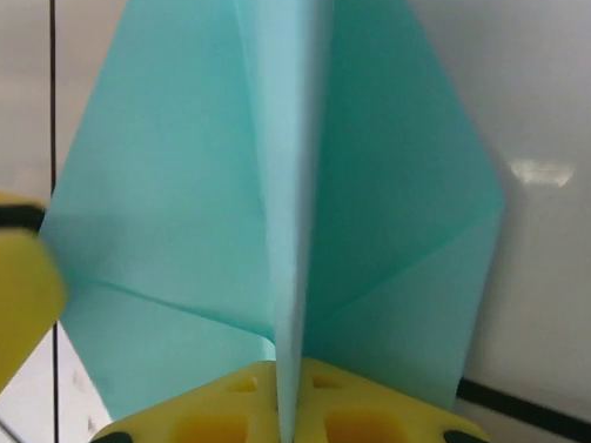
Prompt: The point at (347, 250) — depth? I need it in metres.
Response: 0.094 m

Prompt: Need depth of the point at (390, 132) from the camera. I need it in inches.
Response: 3.5 in

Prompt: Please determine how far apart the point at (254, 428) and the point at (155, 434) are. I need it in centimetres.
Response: 1.4 cm

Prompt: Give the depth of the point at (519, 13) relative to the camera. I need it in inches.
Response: 2.8 in

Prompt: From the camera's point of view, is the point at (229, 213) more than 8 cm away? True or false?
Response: True

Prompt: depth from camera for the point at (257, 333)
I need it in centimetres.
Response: 11.1 cm

